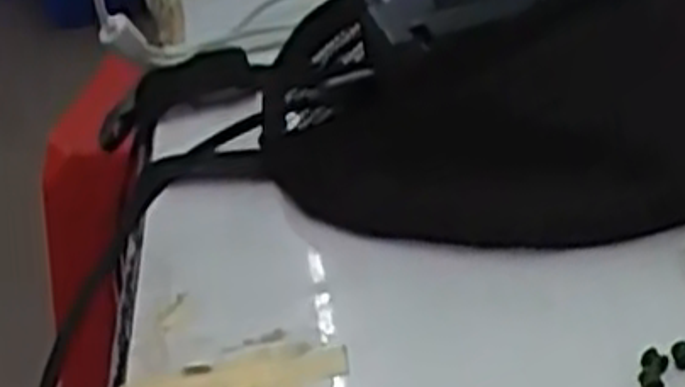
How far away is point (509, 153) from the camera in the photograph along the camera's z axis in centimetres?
45.3

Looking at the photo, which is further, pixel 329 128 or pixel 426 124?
pixel 329 128

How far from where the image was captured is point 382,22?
1.587 feet

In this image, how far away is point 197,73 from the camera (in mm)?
577

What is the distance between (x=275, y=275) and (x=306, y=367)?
49 mm

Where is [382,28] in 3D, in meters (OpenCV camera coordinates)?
(0.016, -0.067, 0.475)

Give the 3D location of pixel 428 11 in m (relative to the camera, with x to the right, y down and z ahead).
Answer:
(0.035, -0.074, 0.472)

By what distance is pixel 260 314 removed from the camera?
1.385 feet

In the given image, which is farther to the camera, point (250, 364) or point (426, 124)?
point (426, 124)

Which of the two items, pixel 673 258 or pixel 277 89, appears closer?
pixel 673 258

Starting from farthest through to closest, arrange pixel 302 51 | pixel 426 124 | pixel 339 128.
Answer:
1. pixel 302 51
2. pixel 339 128
3. pixel 426 124

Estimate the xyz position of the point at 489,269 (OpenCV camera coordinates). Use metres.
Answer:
(0.056, 0.029, 0.445)

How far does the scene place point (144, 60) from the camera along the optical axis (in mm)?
609

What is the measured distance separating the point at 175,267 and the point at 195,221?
27 mm

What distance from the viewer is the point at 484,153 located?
45.4 cm

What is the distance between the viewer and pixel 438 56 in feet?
1.46

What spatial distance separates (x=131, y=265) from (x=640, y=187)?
0.20 m

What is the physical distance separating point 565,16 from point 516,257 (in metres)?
0.10

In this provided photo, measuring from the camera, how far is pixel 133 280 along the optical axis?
1.499 ft

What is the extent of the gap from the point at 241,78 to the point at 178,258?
0.505ft

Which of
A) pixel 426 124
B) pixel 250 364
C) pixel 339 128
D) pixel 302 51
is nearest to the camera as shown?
pixel 250 364

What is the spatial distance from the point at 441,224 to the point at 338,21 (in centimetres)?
15.2

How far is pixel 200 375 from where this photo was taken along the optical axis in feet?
1.30
